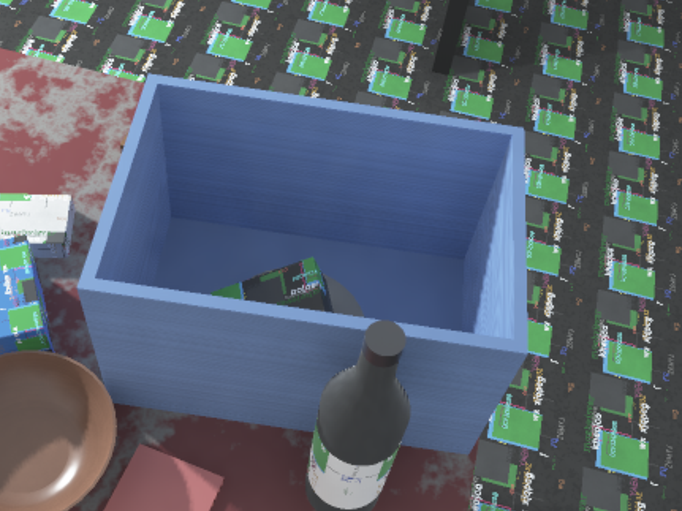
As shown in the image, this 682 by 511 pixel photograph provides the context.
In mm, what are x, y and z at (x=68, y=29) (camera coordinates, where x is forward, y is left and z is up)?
(2322, 736, 611)

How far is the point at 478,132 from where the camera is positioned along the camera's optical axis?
2.834ft

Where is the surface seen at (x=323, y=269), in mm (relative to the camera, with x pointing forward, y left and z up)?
(1009, 21, -17)

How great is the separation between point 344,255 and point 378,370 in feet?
1.327

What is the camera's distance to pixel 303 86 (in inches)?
89.97

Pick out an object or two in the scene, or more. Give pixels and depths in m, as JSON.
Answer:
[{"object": "box", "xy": [35, 220], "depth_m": 0.976}, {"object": "bowl", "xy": [16, 440], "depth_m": 0.849}]

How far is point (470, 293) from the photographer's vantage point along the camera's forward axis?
95.9 centimetres

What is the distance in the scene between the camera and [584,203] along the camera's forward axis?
7.043ft

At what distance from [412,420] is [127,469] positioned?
0.287 meters

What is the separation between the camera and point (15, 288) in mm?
874

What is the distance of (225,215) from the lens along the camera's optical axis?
1.017 meters

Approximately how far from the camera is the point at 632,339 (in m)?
1.929

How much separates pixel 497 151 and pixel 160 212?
1.230ft

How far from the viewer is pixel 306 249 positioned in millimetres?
1024
